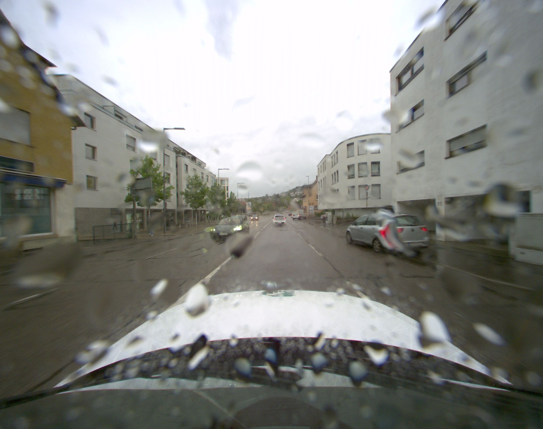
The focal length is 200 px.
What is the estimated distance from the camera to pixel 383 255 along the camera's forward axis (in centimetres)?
728

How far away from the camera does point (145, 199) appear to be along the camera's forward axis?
21.4 metres

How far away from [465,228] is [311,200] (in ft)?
156

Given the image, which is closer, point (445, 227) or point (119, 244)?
point (445, 227)

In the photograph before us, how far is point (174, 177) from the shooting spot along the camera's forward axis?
3853cm

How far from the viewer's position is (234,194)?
61.4m

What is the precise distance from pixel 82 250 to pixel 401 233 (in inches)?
553

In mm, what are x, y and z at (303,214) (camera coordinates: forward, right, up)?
(52967, 7365, -228)

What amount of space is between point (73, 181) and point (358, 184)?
2640 centimetres

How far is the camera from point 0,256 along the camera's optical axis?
7.23 meters

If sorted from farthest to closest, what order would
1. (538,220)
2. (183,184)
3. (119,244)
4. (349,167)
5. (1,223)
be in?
(183,184), (349,167), (119,244), (1,223), (538,220)

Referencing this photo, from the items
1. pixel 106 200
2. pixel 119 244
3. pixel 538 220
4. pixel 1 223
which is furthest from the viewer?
pixel 106 200

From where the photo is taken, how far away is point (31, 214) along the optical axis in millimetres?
10404

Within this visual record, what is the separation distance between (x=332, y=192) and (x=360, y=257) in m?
28.0

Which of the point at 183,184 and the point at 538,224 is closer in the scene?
the point at 538,224

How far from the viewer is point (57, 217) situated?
392 inches

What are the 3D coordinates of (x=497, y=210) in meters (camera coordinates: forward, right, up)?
(11.45, 12.52, 0.17)

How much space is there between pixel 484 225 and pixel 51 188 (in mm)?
21152

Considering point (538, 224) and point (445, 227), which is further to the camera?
point (445, 227)

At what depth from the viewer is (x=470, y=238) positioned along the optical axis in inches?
394

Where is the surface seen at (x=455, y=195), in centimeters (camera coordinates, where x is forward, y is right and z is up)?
(941, 835, 81)

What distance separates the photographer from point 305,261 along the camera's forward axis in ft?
21.4

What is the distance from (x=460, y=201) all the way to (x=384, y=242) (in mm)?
5871
